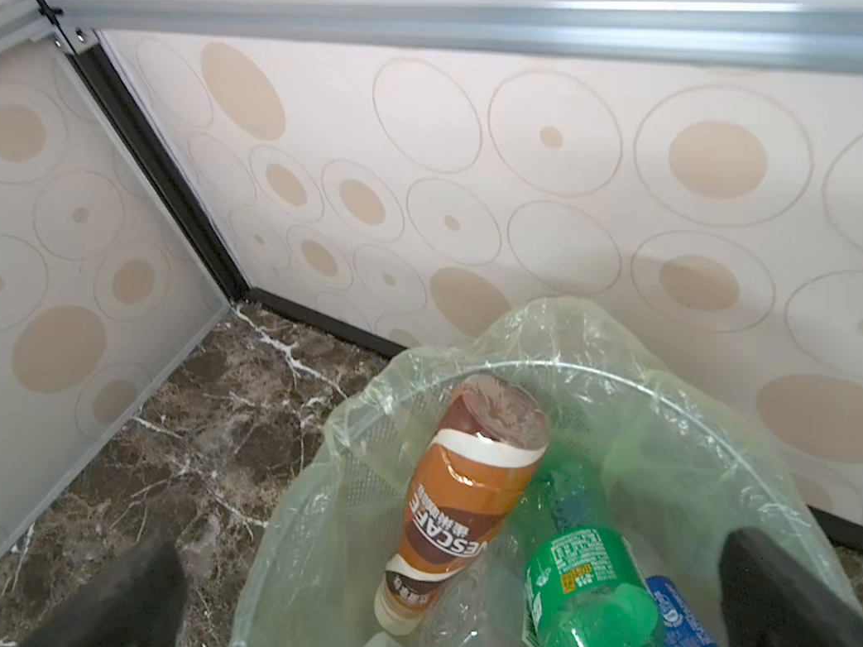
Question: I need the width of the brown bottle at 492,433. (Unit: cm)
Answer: About 5 cm.

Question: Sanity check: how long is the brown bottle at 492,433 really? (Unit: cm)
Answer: About 16 cm.

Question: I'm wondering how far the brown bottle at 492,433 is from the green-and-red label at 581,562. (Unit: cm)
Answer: About 7 cm.

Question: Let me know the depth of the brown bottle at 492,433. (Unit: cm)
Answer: About 29 cm.

